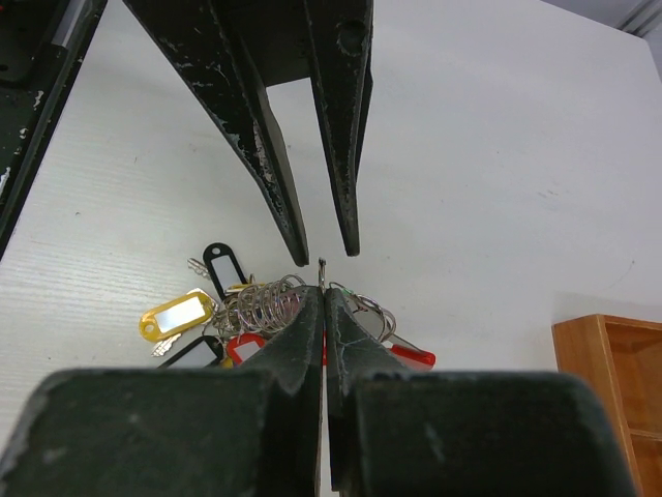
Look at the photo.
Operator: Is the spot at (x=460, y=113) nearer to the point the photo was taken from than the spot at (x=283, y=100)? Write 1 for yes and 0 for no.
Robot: 0
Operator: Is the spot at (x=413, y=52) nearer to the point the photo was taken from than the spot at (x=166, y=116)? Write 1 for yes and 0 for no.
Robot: 0
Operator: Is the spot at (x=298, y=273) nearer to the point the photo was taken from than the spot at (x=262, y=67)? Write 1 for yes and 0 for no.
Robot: 0
